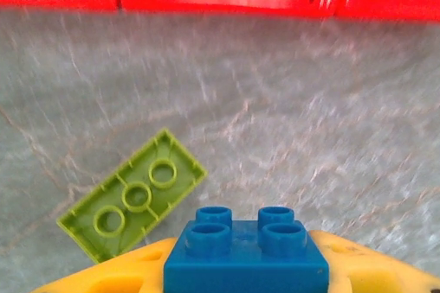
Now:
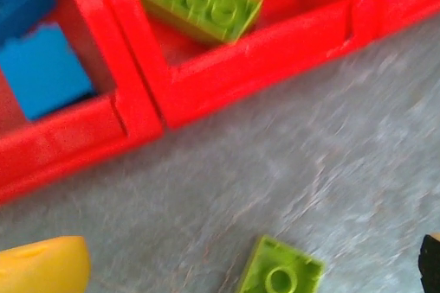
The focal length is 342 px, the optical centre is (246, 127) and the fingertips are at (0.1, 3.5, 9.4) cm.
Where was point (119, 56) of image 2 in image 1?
out of view
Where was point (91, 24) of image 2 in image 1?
out of view
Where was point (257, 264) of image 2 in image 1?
[149, 151]
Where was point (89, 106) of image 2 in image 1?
out of view
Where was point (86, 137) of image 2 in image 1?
out of view
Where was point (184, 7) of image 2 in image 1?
out of view
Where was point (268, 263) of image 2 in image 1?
[160, 154]
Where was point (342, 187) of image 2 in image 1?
[257, 132]
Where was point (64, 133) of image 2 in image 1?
out of view
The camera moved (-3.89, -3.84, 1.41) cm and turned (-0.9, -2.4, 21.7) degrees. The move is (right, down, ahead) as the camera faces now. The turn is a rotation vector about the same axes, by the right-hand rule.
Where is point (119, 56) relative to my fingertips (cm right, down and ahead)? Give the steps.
In image 1: out of view, so can't triangulate
Depth by eye ~ 13.2 cm
Right of the camera = (x - centre x) * depth / focal length = (119 - 246) * 13.2 / 342 = -4.9 cm
Down from the camera = (y - centre y) * depth / focal length = (56 - 127) * 13.2 / 342 = -2.7 cm
Offset = (right, down, depth) - fingertips = (-4.9, -2.7, 13.2) - (0.1, 3.5, 9.4) = (-5.0, -6.2, 3.8) cm
Is that point where the fingertips would close? no
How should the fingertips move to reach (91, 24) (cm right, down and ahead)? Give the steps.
In image 1: out of view, so can't triangulate
Depth by eye ~ 12.3 cm
Right of the camera = (x - centre x) * depth / focal length = (91 - 246) * 12.3 / 342 = -5.6 cm
Down from the camera = (y - centre y) * depth / focal length = (24 - 127) * 12.3 / 342 = -3.7 cm
Offset = (right, down, depth) - fingertips = (-5.6, -3.7, 12.3) - (0.1, 3.5, 9.4) = (-5.7, -7.2, 2.9) cm
Is that point where the fingertips would close? no
